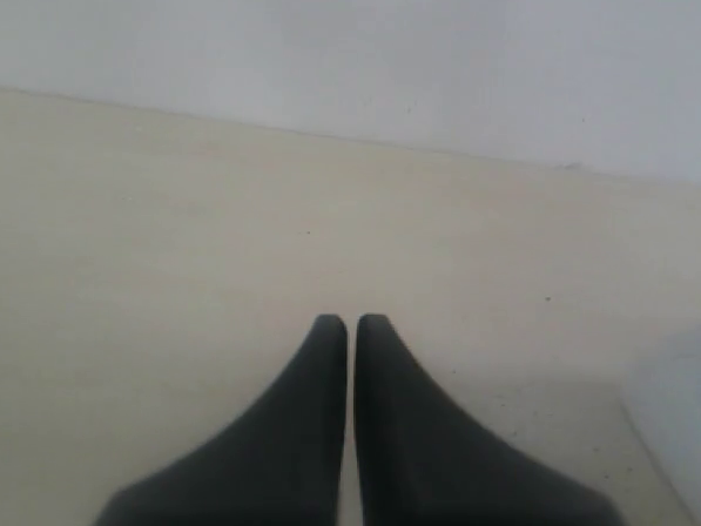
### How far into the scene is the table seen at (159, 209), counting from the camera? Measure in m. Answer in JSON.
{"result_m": 0.488}

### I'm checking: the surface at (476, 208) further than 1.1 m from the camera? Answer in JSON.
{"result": false}

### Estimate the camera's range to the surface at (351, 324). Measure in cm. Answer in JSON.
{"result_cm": 11.0}

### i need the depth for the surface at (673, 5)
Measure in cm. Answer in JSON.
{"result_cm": 59.0}

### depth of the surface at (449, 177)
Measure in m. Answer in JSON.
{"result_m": 0.635}

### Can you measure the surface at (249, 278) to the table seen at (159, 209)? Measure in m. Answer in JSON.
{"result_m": 0.117}

